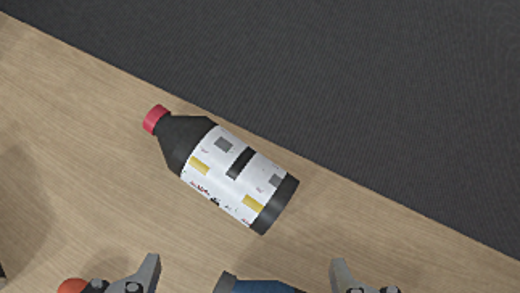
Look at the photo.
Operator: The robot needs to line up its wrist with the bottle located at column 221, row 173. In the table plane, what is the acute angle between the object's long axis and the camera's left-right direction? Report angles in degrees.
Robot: 34°
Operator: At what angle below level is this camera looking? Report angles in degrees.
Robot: 70°
